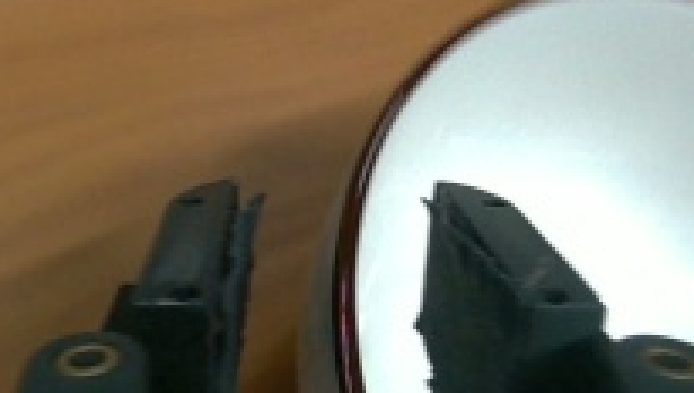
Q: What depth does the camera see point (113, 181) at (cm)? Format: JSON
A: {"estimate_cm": 14.4}
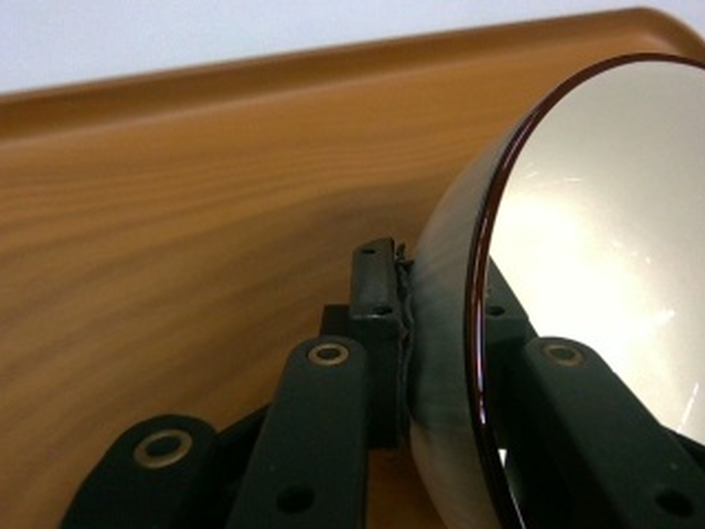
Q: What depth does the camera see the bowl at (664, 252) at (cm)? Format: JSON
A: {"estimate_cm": 15.1}
